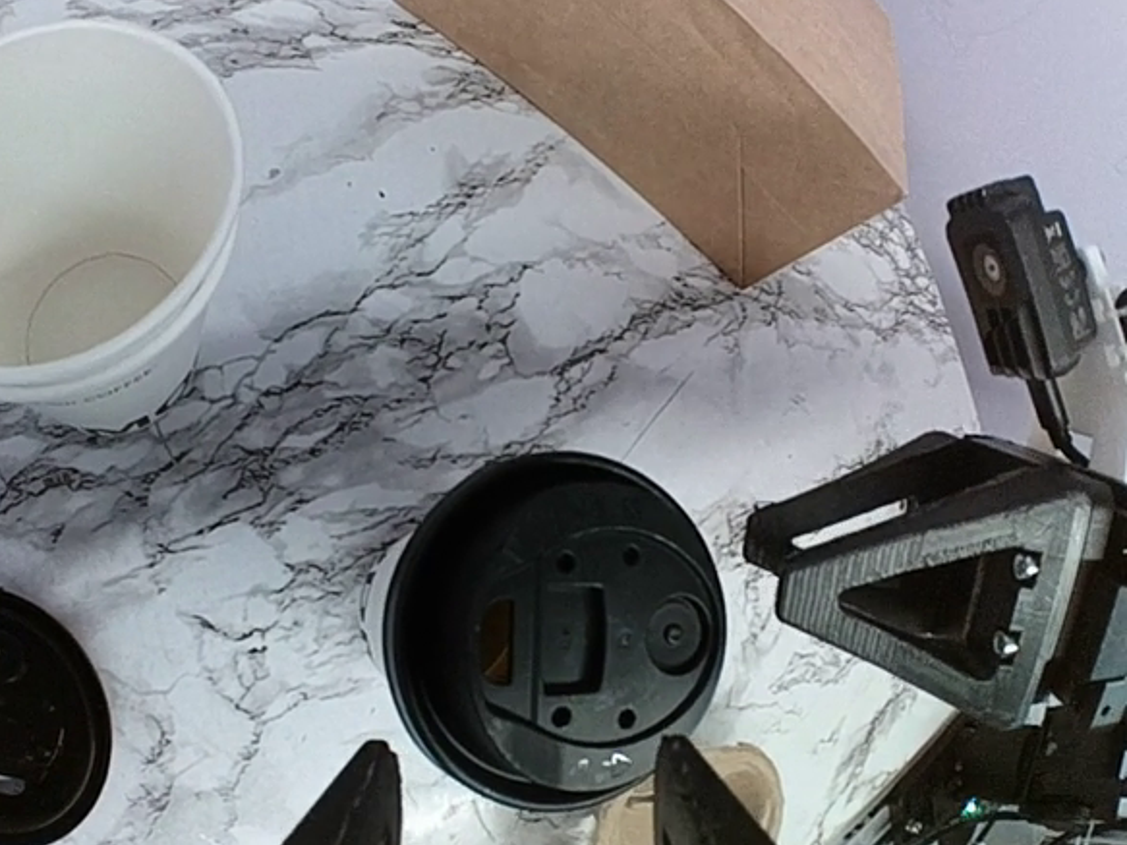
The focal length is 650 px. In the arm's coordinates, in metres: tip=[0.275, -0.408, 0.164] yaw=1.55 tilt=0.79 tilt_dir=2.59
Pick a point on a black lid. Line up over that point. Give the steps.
Black lid: at (553, 619)
Spot straight below the gripper: (436, 717)
Offset right in the picture ≈ 0.024 m
Offset up in the picture ≈ 0.021 m
Picture right, in the arm's axes = (cos(yaw), sin(yaw)) = (cos(1.55), sin(1.55)) = (0.021, 1.000)
Picture up, in the arm's axes = (-sin(yaw), cos(yaw)) = (-1.000, 0.021)
Move = offset right * picture right + offset up * picture up = 0.024 * (0.021, 1.000) + 0.021 * (-1.000, 0.021) = (-0.020, 0.024) m
Goal = tip + move = (0.275, -0.408) + (-0.020, 0.024) = (0.255, -0.384) m
Distance to move = sqrt((-0.020)^2 + 0.024^2) = 0.031 m
Lined up before the move (within 0.02 m)? 0.031 >= 0.02, so no
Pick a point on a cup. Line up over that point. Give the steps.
Cup: at (68, 159)
Spot straight below the gripper: (436, 717)
Offset right in the picture ≈ -0.103 m
Offset up in the picture ≈ 0.135 m
Picture right, in the arm's axes = (cos(yaw), sin(yaw)) = (cos(1.55), sin(1.55)) = (0.021, 1.000)
Picture up, in the arm's axes = (-sin(yaw), cos(yaw)) = (-1.000, 0.021)
Move = offset right * picture right + offset up * picture up = -0.103 * (0.021, 1.000) + 0.135 * (-1.000, 0.021) = (-0.137, -0.100) m
Goal = tip + move = (0.275, -0.408) + (-0.137, -0.100) = (0.138, -0.508) m
Distance to move = sqrt((-0.137)^2 + (-0.100)^2) = 0.170 m
Lined up before the move (within 0.02 m)? 0.170 >= 0.02, so no
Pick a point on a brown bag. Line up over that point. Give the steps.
Brown bag: at (729, 78)
Spot straight below the gripper: (436, 717)
Offset right in the picture ≈ 0.138 m
Offset up in the picture ≈ 0.245 m
Picture right, in the arm's axes = (cos(yaw), sin(yaw)) = (cos(1.55), sin(1.55)) = (0.021, 1.000)
Picture up, in the arm's axes = (-sin(yaw), cos(yaw)) = (-1.000, 0.021)
Move = offset right * picture right + offset up * picture up = 0.138 * (0.021, 1.000) + 0.245 * (-1.000, 0.021) = (-0.242, 0.143) m
Goal = tip + move = (0.275, -0.408) + (-0.242, 0.143) = (0.033, -0.265) m
Distance to move = sqrt((-0.242)^2 + 0.143^2) = 0.281 m
Lined up before the move (within 0.02 m)? 0.281 >= 0.02, so no
